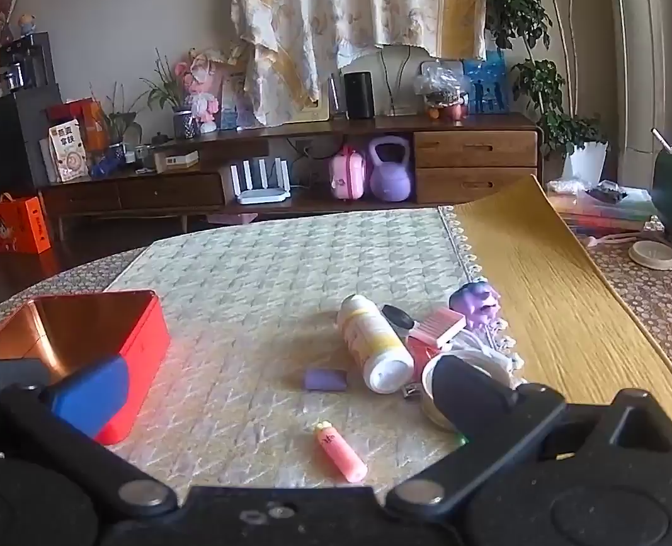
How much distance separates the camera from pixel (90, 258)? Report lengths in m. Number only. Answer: 2.06
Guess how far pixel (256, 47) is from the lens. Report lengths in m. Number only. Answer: 1.85
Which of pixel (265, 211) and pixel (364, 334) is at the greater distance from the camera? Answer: pixel (265, 211)
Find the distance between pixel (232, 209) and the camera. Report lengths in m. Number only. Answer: 2.06
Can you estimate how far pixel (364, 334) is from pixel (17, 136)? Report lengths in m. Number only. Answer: 2.56
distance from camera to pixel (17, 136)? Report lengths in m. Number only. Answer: 2.09
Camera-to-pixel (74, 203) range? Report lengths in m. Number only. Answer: 2.20
